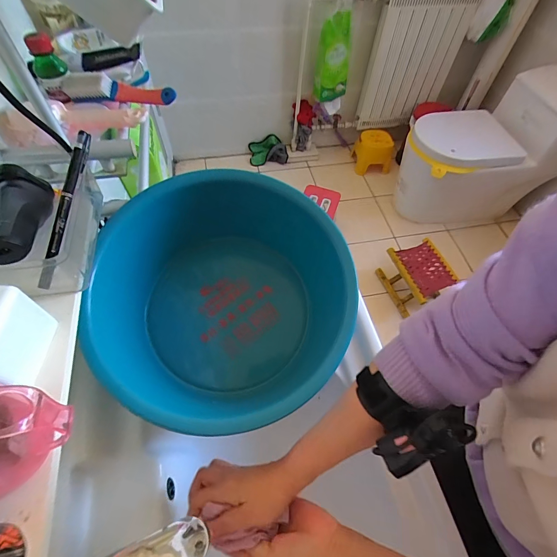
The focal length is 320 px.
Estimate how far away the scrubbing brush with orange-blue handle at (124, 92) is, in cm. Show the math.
Edge pixels: (60, 86), (175, 91)
Real size across the line of sight: about 15.7 cm
Size in the image = sqrt((175 - 60)^2 + (91 - 86)^2) = 115 px
Distance = focal length * real size / size in the image = 320 * 15.7 / 115 = 43.7 cm
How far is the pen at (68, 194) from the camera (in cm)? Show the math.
Edge pixels: (86, 132), (51, 258)
Real size across the line of sight: about 13.0 cm
Size in the image = sqrt((86 - 51)^2 + (258 - 132)^2) = 131 px
Distance = focal length * real size / size in the image = 320 * 13.0 / 131 = 31.8 cm
